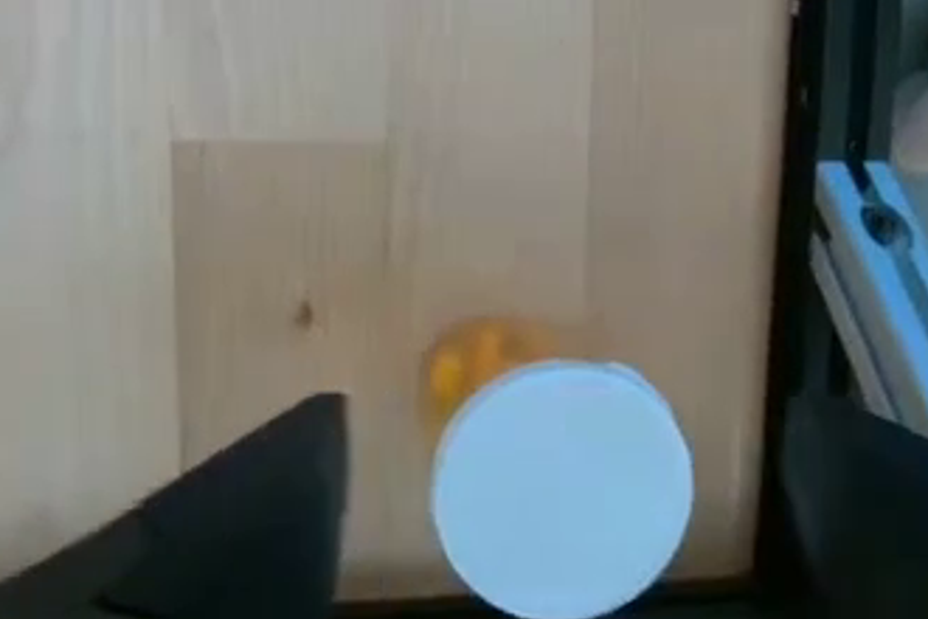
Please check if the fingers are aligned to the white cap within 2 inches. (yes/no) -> yes
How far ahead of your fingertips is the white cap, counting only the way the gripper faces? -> 1.4 inches
